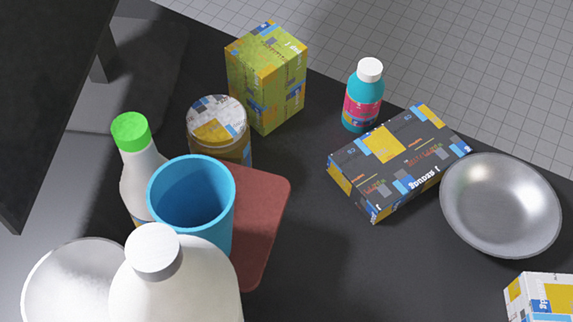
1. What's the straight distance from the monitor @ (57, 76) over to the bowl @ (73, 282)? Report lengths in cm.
23.1 cm
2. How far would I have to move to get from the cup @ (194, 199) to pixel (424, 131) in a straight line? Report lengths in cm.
Close to 34.0 cm.
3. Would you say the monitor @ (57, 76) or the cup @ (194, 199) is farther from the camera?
The monitor is the more distant one.
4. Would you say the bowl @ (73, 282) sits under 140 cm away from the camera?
yes
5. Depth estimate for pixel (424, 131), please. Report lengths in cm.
68.9 cm or so.
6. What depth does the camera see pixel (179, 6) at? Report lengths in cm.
Its depth is about 179.3 cm.
